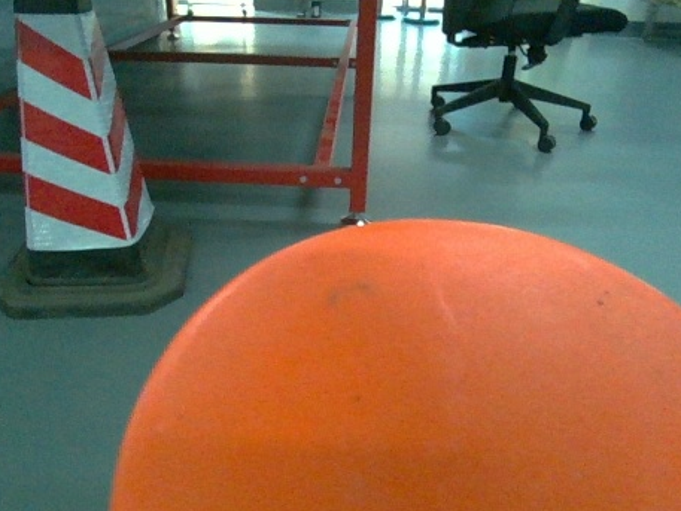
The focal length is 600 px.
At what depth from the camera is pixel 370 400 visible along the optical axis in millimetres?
73

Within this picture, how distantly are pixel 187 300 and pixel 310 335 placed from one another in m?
1.154

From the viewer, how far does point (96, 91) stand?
106.3cm

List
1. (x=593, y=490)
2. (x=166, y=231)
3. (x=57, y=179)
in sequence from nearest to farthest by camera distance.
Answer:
1. (x=593, y=490)
2. (x=57, y=179)
3. (x=166, y=231)

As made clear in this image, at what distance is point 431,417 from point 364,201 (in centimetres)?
140.8

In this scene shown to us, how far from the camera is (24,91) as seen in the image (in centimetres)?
104.4

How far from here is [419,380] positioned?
0.242ft

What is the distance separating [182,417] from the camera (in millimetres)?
74

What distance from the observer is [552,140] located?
81.14 inches

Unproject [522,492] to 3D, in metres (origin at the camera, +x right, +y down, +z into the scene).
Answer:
(0.020, 0.026, 0.065)

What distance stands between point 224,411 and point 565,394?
0.139 ft

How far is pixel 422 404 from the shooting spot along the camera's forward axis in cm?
7.2

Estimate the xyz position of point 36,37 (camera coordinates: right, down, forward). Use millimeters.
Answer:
(-513, -367, 1016)

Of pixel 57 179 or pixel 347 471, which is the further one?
pixel 57 179

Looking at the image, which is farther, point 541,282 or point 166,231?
point 166,231

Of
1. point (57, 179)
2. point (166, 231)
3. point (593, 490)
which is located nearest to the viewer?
point (593, 490)

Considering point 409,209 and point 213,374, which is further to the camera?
point 409,209

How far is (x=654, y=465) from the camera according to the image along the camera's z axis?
0.224 feet

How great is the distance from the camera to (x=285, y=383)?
2.97 inches

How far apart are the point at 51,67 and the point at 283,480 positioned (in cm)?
114.0

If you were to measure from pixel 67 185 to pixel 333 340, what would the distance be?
3.776 ft

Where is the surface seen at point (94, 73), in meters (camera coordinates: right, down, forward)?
(-0.434, -0.320, 1.062)
